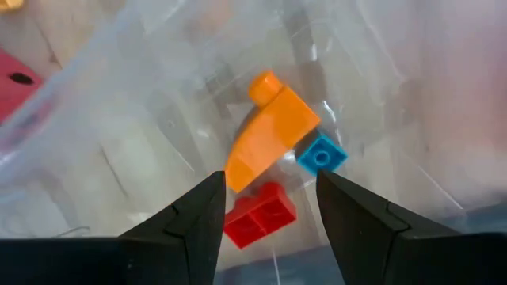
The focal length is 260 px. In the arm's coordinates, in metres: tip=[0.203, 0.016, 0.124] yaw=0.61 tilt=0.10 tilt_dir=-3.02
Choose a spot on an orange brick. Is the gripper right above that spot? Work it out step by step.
Orange brick: pixel (272, 135)
Where the gripper would land: (277, 125)
Offset right in the image: about -0.004 m
Offset up in the image: about -0.009 m
Image right, in the arm's axes = (cos(yaw), sin(yaw)) = (cos(0.61), sin(0.61)) = (0.820, 0.573)
Image up, in the arm's axes = (-sin(yaw), cos(yaw)) = (-0.573, 0.820)
Move = offset right * image right + offset up * image up = -0.004 * (0.820, 0.573) + (-0.009) * (-0.573, 0.820) = (0.002, -0.010) m
Goal = tip + move = (0.203, 0.016) + (0.002, -0.010) = (0.205, 0.006) m
Length of the move = sqrt(0.002^2 + (-0.010)^2) = 0.010 m
Lined up (within 0.02 m)? 0.010 < 0.02, so yes
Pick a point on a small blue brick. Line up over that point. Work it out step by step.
Small blue brick: pixel (322, 155)
Where the gripper would land: (277, 125)
Offset right in the image: about 0.039 m
Offset up in the image: about -0.028 m
Image right, in the arm's axes = (cos(yaw), sin(yaw)) = (cos(0.61), sin(0.61)) = (0.820, 0.573)
Image up, in the arm's axes = (-sin(yaw), cos(yaw)) = (-0.573, 0.820)
Move = offset right * image right + offset up * image up = 0.039 * (0.820, 0.573) + (-0.028) * (-0.573, 0.820) = (0.048, -0.001) m
Goal = tip + move = (0.203, 0.016) + (0.048, -0.001) = (0.251, 0.015) m
Length of the move = sqrt(0.048^2 + (-0.001)^2) = 0.048 m
Lined up before the move (within 0.02 m)? 0.048 >= 0.02, so no
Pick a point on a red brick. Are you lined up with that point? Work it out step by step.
Red brick: pixel (257, 215)
Where the gripper would land: (277, 125)
Offset right in the image: about -0.015 m
Offset up in the image: about -0.084 m
Image right, in the arm's axes = (cos(yaw), sin(yaw)) = (cos(0.61), sin(0.61)) = (0.820, 0.573)
Image up, in the arm's axes = (-sin(yaw), cos(yaw)) = (-0.573, 0.820)
Move = offset right * image right + offset up * image up = -0.015 * (0.820, 0.573) + (-0.084) * (-0.573, 0.820) = (0.036, -0.077) m
Goal = tip + move = (0.203, 0.016) + (0.036, -0.077) = (0.239, -0.061) m
Length of the move = sqrt(0.036^2 + (-0.077)^2) = 0.085 m
Lined up (within 0.02 m)? 0.085 >= 0.02, so no
